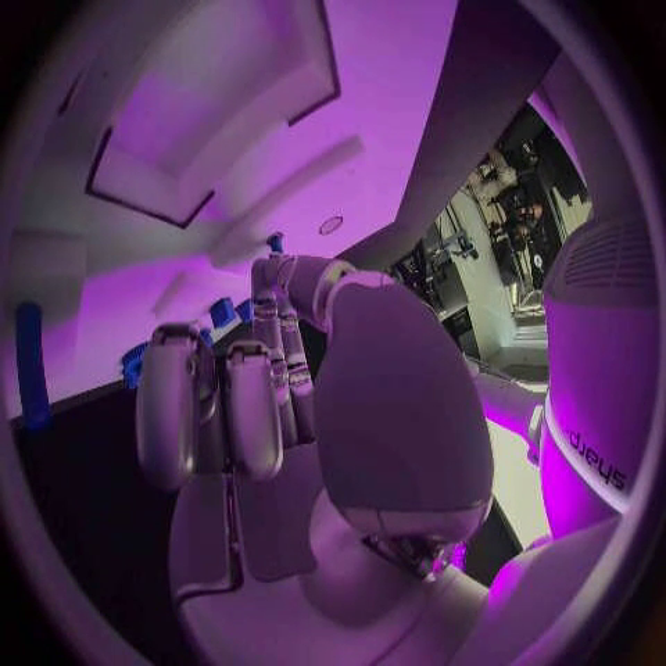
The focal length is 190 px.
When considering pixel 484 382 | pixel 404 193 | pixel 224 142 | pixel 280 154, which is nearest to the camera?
pixel 224 142

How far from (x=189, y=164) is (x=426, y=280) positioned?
67.5 centimetres

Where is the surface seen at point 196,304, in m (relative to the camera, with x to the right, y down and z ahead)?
(-0.115, -0.020, 0.138)

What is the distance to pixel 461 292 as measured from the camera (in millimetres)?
1196

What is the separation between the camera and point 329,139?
0.073 metres

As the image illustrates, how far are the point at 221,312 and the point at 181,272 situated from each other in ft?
0.203

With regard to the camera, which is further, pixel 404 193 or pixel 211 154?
pixel 404 193

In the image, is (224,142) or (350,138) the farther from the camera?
(350,138)

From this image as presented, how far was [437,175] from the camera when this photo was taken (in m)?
0.158

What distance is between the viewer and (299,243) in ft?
0.493

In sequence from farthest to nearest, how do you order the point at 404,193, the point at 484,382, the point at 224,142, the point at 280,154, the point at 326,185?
the point at 484,382, the point at 404,193, the point at 326,185, the point at 280,154, the point at 224,142

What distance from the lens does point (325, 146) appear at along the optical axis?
0.249ft

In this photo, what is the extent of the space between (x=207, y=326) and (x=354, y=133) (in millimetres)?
208

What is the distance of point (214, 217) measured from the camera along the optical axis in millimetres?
80

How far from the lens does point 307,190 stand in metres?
0.097

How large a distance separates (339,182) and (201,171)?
0.088 metres

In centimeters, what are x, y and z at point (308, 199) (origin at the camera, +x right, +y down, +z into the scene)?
(-1.2, -6.7, 10.5)

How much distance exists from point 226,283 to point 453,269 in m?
1.522

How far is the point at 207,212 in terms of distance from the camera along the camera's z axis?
0.074m

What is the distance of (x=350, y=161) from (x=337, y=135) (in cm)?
2.2

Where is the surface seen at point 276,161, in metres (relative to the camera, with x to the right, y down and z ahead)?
(-0.024, -0.064, 0.071)

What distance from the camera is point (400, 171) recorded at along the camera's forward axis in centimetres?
12.5
